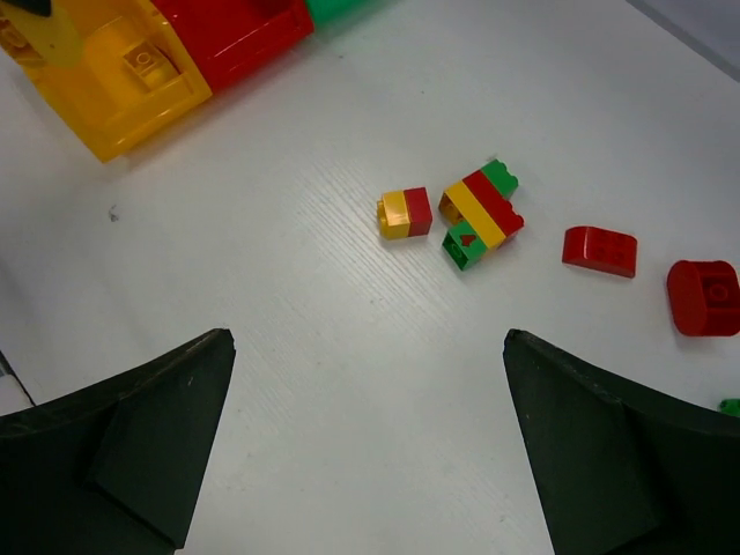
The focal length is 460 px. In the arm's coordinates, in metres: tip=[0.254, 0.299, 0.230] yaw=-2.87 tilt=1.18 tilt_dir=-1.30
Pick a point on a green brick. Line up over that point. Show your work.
Green brick: at (466, 249)
Spot straight below the gripper: (367, 394)
Gap right in the picture: about 0.080 m
Gap up in the picture: about 0.112 m
Picture right, in the arm's axes = (cos(yaw), sin(yaw)) = (cos(-2.87), sin(-2.87)) = (-0.963, -0.268)
Picture up, in the arm's axes = (-sin(yaw), cos(yaw)) = (0.268, -0.963)
Move = gap right * picture right + gap up * picture up = 0.080 * (-0.963, -0.268) + 0.112 * (0.268, -0.963) = (-0.047, -0.129) m
Target = tip + move = (0.254, 0.299) + (-0.047, -0.129) = (0.207, 0.170) m
Distance to move = sqrt((-0.047)^2 + (-0.129)^2) = 0.137 m
Lined up to begin with (within 0.02 m)? 0.137 >= 0.02, so no
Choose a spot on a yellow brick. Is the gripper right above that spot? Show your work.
Yellow brick: at (394, 219)
Spot straight below the gripper: (367, 394)
Gap right in the picture: about 0.023 m
Gap up in the picture: about 0.138 m
Picture right, in the arm's axes = (cos(yaw), sin(yaw)) = (cos(-2.87), sin(-2.87)) = (-0.963, -0.268)
Picture up, in the arm's axes = (-sin(yaw), cos(yaw)) = (0.268, -0.963)
Move = gap right * picture right + gap up * picture up = 0.023 * (-0.963, -0.268) + 0.138 * (0.268, -0.963) = (0.015, -0.139) m
Target = tip + move = (0.254, 0.299) + (0.015, -0.139) = (0.269, 0.160) m
Distance to move = sqrt(0.015^2 + (-0.139)^2) = 0.140 m
Lined up (within 0.02 m)? 0.140 >= 0.02, so no
